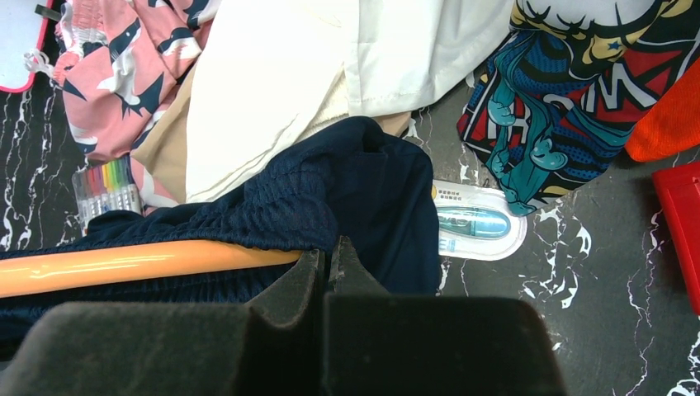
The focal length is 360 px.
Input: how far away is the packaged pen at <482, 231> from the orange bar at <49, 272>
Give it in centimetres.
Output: 32.5
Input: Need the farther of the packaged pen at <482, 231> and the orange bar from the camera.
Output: packaged pen
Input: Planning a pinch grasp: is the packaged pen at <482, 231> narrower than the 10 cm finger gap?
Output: yes
